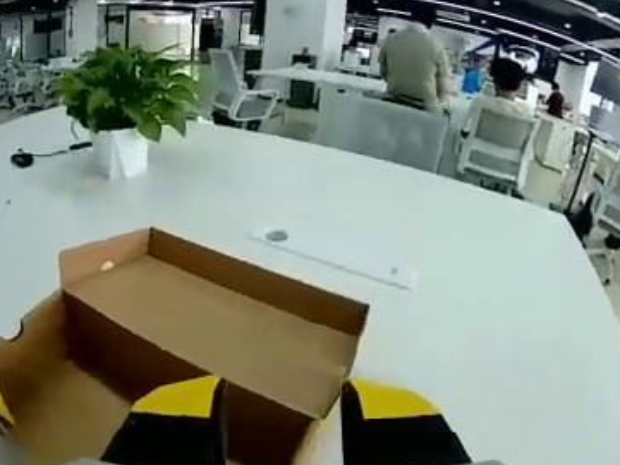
Which is nearer to us in this shot, the shoe box at (210, 333) or the white worktop at (468, 282)?
the shoe box
I'd like the distance from the camera to the potted plant at (124, 102).
67.1 centimeters
Need the closer of the spot at pixel (150, 259) and the spot at pixel (370, 196) to the camera.
the spot at pixel (150, 259)
How far from the camera would you say the spot at pixel (174, 416) is?
8.1 centimeters
distance from camera to the spot at pixel (182, 422)?
7.8 centimeters
